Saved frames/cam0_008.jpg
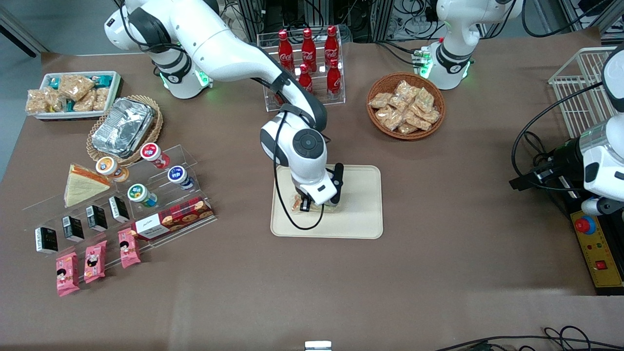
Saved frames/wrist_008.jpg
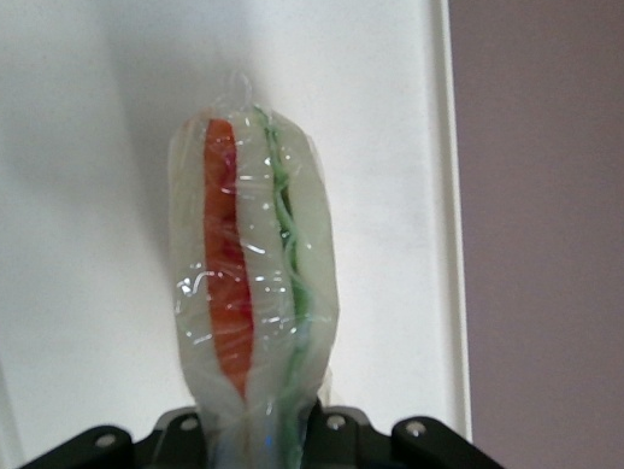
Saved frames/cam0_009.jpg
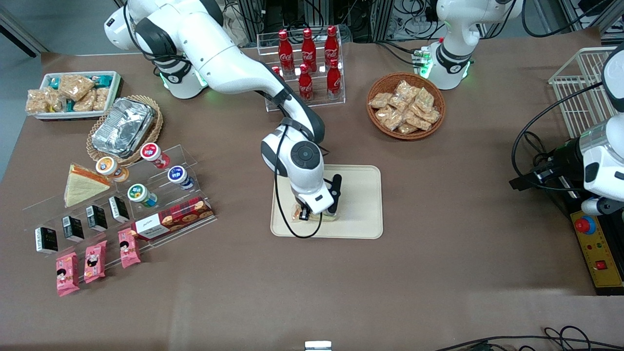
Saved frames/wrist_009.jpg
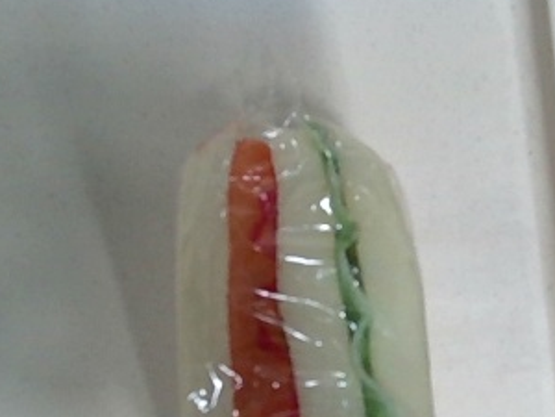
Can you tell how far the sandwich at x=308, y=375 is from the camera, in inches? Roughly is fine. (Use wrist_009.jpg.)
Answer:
5 inches.
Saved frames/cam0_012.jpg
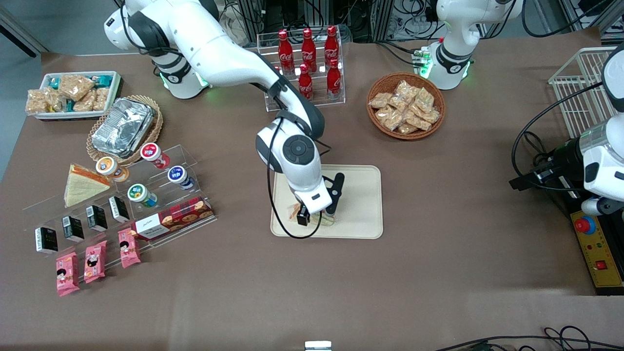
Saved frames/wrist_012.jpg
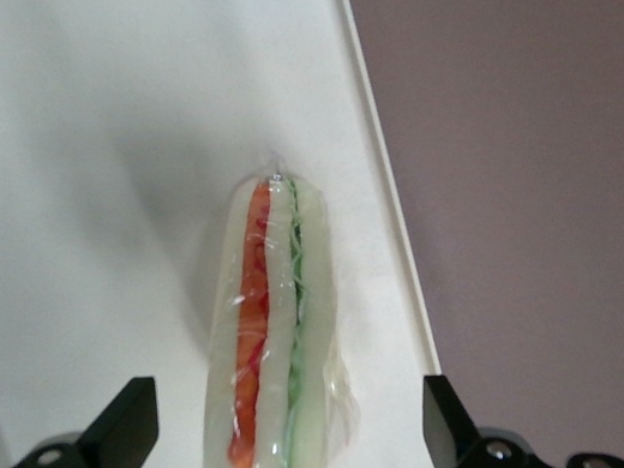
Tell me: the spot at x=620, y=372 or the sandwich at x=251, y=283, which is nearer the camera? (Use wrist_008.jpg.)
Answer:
That's the sandwich at x=251, y=283.
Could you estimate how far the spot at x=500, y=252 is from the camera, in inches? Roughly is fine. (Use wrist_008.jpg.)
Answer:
Close to 10 inches.
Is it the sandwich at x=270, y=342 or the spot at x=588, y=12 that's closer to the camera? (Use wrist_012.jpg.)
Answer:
The closer one is the sandwich at x=270, y=342.
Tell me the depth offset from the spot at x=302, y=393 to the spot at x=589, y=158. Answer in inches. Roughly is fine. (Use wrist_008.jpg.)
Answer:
5 inches more distance.
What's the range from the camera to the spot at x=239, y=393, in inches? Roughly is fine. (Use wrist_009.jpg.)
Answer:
Somewhere near 5 inches.
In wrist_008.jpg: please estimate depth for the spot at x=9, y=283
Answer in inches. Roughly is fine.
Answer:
9 inches, roughly.
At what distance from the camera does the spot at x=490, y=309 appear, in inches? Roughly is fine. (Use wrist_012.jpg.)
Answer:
It's roughly 11 inches from the lens.
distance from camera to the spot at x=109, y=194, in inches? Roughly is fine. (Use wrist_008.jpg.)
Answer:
9 inches.
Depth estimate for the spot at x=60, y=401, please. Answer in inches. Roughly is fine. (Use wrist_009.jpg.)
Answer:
The depth is 8 inches.
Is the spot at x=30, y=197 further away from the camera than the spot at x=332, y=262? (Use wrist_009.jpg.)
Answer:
Yes
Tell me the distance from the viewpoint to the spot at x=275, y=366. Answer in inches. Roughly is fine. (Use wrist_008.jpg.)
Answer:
5 inches, roughly.
